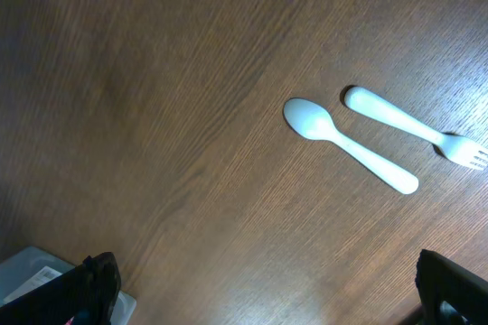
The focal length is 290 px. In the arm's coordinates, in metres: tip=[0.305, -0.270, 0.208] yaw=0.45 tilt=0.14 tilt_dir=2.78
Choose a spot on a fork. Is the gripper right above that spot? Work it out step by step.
Fork: at (463, 150)
Where the gripper would land: (282, 127)
Offset right in the picture ≈ 0.174 m
Offset up in the picture ≈ -0.015 m
Picture right, in the arm's axes = (cos(yaw), sin(yaw)) = (cos(0.45), sin(0.45)) = (0.900, 0.435)
Picture up, in the arm's axes = (-sin(yaw), cos(yaw)) = (-0.435, 0.900)
Move = offset right × picture right + offset up × picture up = 0.174 × (0.900, 0.435) + (-0.015) × (-0.435, 0.900) = (0.163, 0.062) m
Goal = tip + move = (0.305, -0.270) + (0.163, 0.062) = (0.468, -0.208) m
Length of the move = √(0.163² + 0.062²) = 0.174 m
Lined up (within 0.02 m)? 0.174 ≥ 0.02, so no
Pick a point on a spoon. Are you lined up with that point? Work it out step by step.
Spoon: at (308, 117)
Where the gripper would land: (282, 127)
Offset right in the picture ≈ 0.025 m
Offset up in the picture ≈ 0.013 m
Picture right, in the arm's axes = (cos(yaw), sin(yaw)) = (cos(0.45), sin(0.45)) = (0.900, 0.435)
Picture up, in the arm's axes = (-sin(yaw), cos(yaw)) = (-0.435, 0.900)
Move = offset right × picture right + offset up × picture up = 0.025 × (0.900, 0.435) + 0.013 × (-0.435, 0.900) = (0.017, 0.023) m
Goal = tip + move = (0.305, -0.270) + (0.017, 0.023) = (0.322, -0.247) m
Length of the move = √(0.017² + 0.023²) = 0.029 m
Lined up (within 0.02 m)? 0.029 ≥ 0.02, so no
